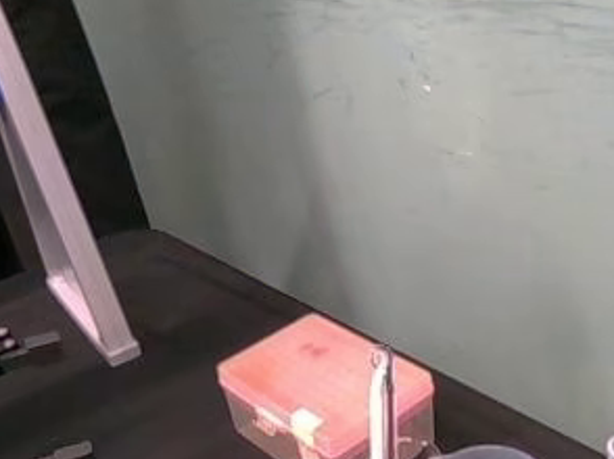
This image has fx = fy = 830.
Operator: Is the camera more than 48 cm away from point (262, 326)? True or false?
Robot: True
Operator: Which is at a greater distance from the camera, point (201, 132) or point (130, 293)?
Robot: Point (201, 132)
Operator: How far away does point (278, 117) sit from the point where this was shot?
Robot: 111.7 cm
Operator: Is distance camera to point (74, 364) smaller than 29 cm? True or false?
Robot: False
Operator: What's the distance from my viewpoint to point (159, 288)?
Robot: 75.1 cm
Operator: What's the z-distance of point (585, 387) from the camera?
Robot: 83.9 cm
